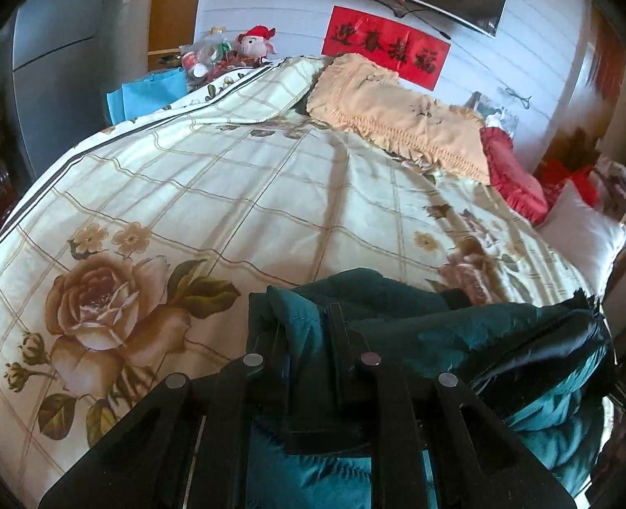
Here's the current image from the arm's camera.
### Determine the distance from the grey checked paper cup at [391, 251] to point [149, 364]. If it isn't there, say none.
none

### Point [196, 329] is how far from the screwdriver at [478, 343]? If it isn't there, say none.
none

### Need the closer of point [117, 308] and the cream floral quilt at [238, 197] to the camera. If it isn't there, say none.
point [117, 308]

